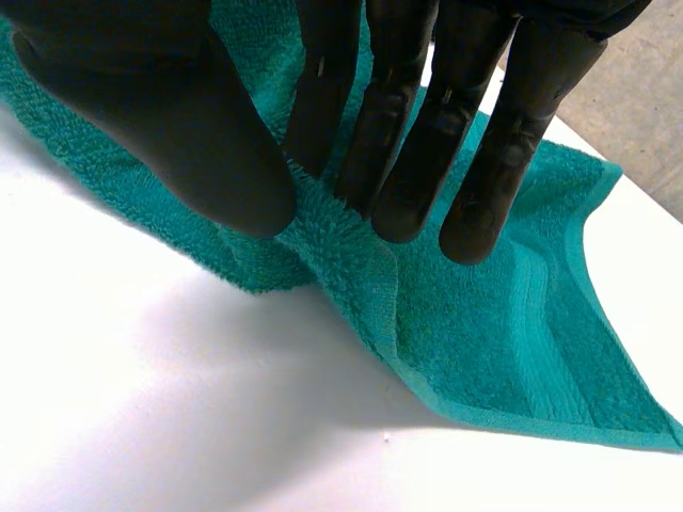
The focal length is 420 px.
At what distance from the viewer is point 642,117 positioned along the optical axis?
599 millimetres

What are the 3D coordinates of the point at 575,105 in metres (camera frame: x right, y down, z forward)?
(0.382, -0.237, 0.669)

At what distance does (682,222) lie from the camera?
574 millimetres

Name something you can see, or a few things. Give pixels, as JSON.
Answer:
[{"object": "towel", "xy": [512, 321]}]

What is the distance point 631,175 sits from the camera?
616 millimetres

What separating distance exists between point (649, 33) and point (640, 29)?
1.4cm

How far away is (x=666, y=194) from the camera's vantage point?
1.913ft

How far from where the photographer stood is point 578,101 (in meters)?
0.67

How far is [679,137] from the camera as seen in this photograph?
567 mm

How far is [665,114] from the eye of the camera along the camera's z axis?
0.58 m

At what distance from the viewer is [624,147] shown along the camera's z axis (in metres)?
0.62

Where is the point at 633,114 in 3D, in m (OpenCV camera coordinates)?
(0.431, -0.201, 0.607)
